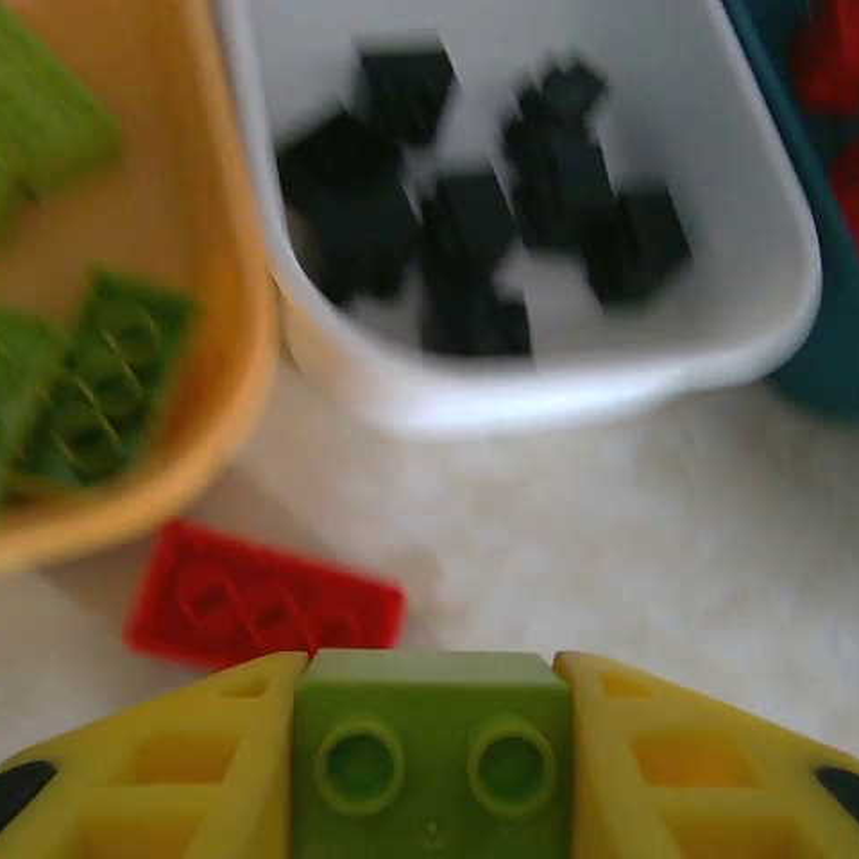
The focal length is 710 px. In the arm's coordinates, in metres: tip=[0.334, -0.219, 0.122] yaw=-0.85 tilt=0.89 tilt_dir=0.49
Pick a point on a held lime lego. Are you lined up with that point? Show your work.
Held lime lego: at (433, 707)
Spot straight below the gripper: (430, 692)
Offset right in the picture ≈ -0.005 m
Offset up in the picture ≈ -0.002 m
Picture right, in the arm's axes = (cos(yaw), sin(yaw)) = (cos(-0.85), sin(-0.85)) = (0.660, -0.751)
Picture up, in the arm's axes = (-sin(yaw), cos(yaw)) = (0.751, 0.660)
Move = offset right × picture right + offset up × picture up = -0.005 × (0.660, -0.751) + (-0.002) × (0.751, 0.660) = (-0.005, 0.002) m
Goal = tip + move = (0.334, -0.219) + (-0.005, 0.002) = (0.329, -0.217) m
Length of the move = √((-0.005)² + 0.002²) = 0.005 m
Lined up (within 0.02 m)? 0.005 < 0.02, so yes
